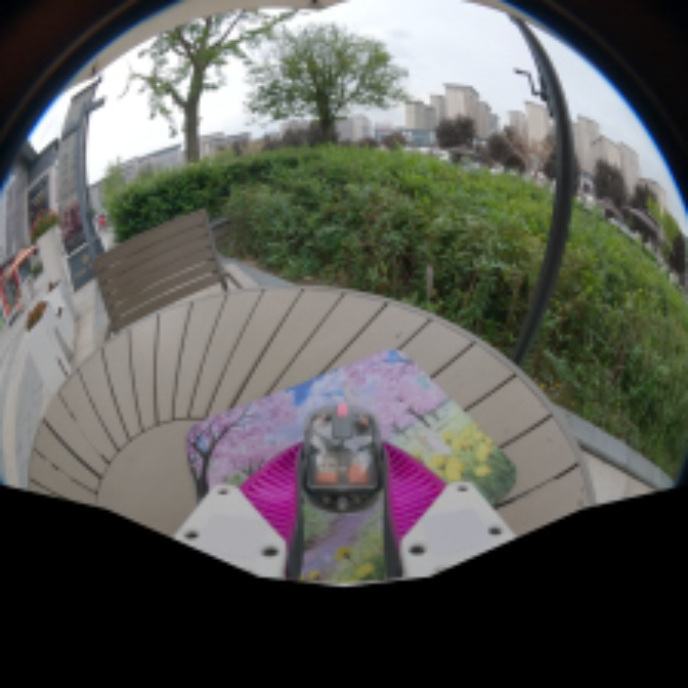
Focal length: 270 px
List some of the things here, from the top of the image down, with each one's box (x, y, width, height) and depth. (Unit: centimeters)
- brown slatted chair: [95, 209, 135, 126], 78.5 cm
- floral mouse pad: [187, 350, 329, 234], 25.6 cm

